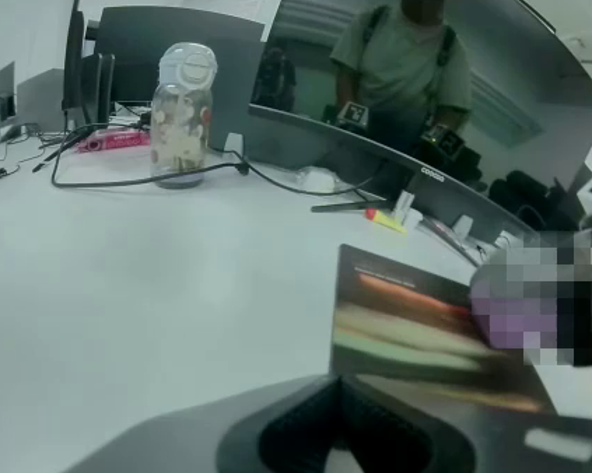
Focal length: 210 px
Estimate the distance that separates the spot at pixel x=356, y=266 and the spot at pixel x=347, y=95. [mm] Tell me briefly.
Roughly 248mm.
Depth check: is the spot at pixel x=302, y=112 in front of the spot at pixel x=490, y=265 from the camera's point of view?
No.
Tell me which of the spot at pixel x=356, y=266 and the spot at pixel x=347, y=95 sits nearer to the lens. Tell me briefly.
Closer: the spot at pixel x=356, y=266
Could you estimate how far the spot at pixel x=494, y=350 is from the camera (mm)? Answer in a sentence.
It's 130mm away.
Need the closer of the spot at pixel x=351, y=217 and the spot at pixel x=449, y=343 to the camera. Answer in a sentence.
I'd say the spot at pixel x=449, y=343.
